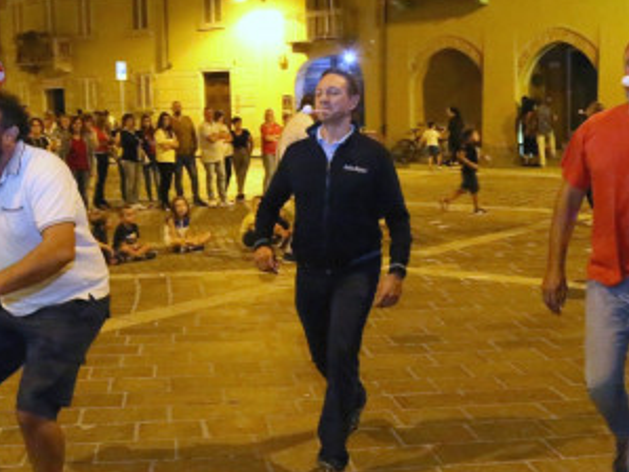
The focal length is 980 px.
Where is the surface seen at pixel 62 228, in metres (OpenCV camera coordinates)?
(-0.93, -0.03, 3.60)

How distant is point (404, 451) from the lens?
486 cm

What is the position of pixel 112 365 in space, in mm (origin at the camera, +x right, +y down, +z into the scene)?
(-1346, 861, 6505)

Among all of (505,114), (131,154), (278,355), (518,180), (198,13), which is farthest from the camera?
(198,13)

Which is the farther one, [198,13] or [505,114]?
[198,13]

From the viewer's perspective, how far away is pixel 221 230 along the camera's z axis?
1362cm

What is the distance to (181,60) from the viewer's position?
31.7 meters

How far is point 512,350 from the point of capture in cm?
678

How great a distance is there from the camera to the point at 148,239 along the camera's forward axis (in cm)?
1305

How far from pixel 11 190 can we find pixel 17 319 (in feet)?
1.66

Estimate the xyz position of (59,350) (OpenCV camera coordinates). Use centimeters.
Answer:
(-98, 44, 373)

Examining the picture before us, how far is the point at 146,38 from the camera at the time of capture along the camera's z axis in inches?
1275

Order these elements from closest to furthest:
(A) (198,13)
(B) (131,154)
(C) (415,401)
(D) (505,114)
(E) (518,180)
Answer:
1. (C) (415,401)
2. (B) (131,154)
3. (E) (518,180)
4. (D) (505,114)
5. (A) (198,13)

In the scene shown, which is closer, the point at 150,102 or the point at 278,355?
the point at 278,355

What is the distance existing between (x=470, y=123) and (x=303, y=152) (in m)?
25.2

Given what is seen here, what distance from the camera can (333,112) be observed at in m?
4.33

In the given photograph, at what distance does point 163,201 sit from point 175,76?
16.3 meters

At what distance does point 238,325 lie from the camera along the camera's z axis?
7.71 meters

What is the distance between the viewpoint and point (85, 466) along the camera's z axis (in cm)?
469

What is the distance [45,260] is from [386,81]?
24866 mm

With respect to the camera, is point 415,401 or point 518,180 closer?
point 415,401

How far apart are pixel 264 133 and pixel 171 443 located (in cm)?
1346

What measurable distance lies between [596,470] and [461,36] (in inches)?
898
